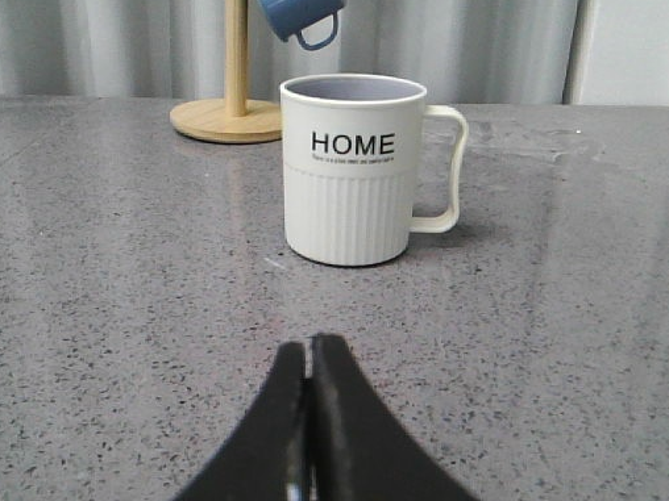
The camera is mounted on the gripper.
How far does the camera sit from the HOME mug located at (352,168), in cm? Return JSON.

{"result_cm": 33.3}

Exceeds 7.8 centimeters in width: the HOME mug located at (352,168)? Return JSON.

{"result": true}

